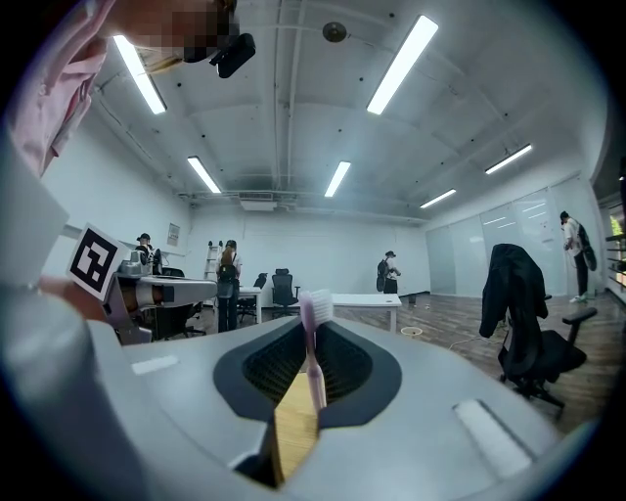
When you look at this picture and think about how far things are from the camera, which would you say is nearer, the surface at (222, 133) or the surface at (416, 236)? Tell me briefly. Going with the surface at (222, 133).
When you look at this picture and think about how far things are from the camera, which would you say is nearer, the surface at (293, 154) or the surface at (230, 205)? Tell me briefly. Going with the surface at (293, 154).
When you look at this picture and think about how far things are from the camera, which would you say is nearer, the surface at (201, 146) or the surface at (229, 209)? Tell me briefly. Going with the surface at (201, 146).
From where this photo was taken, how far away is the surface at (357, 275)? Tell me briefly. The surface at (357, 275) sits about 4.12 metres away.
Distance from the surface at (201, 146) to the surface at (229, 209)? Tell me briefly. Looks like 2.11 metres.
